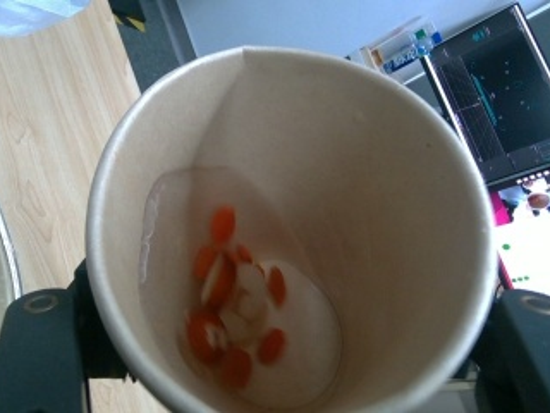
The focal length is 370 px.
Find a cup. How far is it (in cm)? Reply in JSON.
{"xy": [349, 171], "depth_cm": 11.3}
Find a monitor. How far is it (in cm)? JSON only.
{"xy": [506, 86], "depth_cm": 144.9}
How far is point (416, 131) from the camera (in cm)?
8.7
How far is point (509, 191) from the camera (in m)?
1.44
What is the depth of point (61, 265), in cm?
34.4
